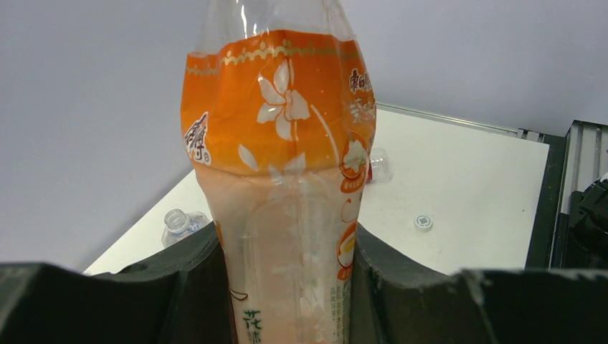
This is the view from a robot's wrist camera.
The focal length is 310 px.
[request] What's the camera depth reading for the bottle at 280,143, in cm? Digits only.
[reply] 6.6
[request] how far between the bottle at 280,143 and the point at 525,136
(in cm) Digits only.
[reply] 79.8
[request] At what distance from the camera does the point at 345,283 appear, in cm? Digits only.
[reply] 8.8
[request] Find the depth of the point at 570,127. (in cm) Digits only.
[reply] 65.3
[request] Figure out whether the point at 586,173 or the point at 607,234 is nearer the camera.
[reply] point at 607,234
[request] For this image, determine the depth of the point at 344,301. (in cm) Digits only.
[reply] 8.9
